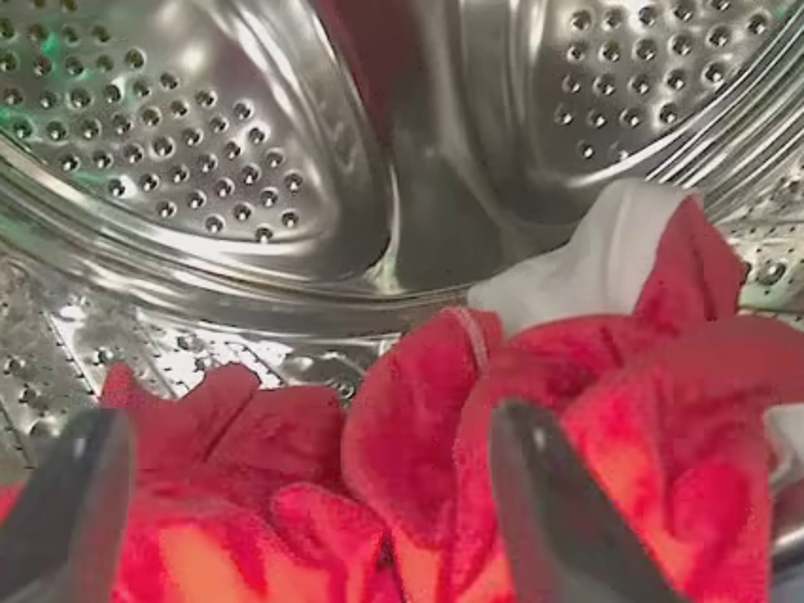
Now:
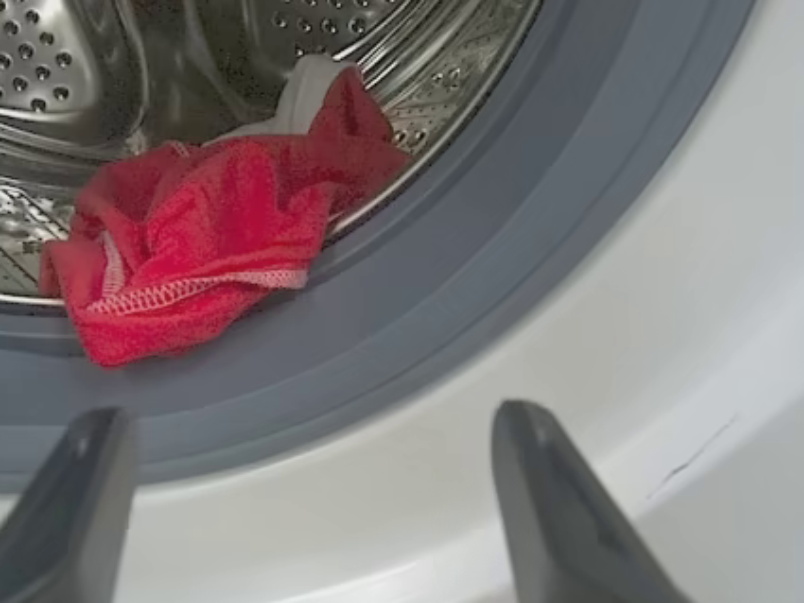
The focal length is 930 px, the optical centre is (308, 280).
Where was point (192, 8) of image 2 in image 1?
[453, 109]
